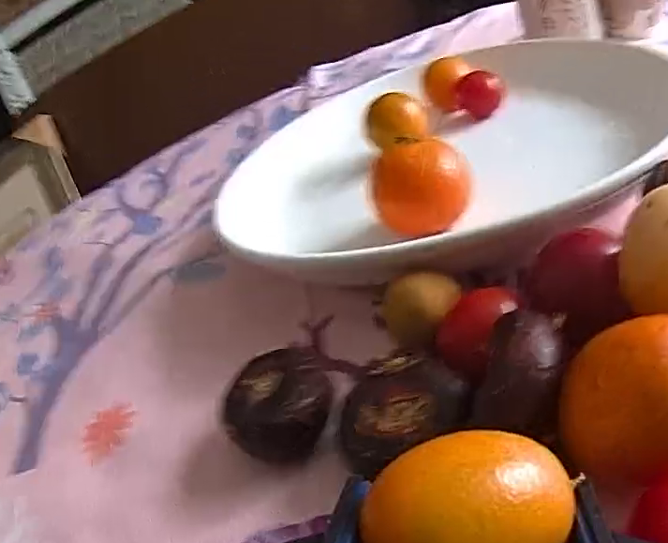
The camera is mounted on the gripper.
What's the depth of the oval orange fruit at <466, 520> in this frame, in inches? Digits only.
3.4
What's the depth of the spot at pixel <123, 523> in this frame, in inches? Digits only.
7.7
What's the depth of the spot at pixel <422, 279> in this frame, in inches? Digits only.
7.5
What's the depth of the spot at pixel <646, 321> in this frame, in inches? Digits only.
4.6
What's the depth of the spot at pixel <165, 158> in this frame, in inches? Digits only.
22.4
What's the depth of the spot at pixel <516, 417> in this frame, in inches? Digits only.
5.1
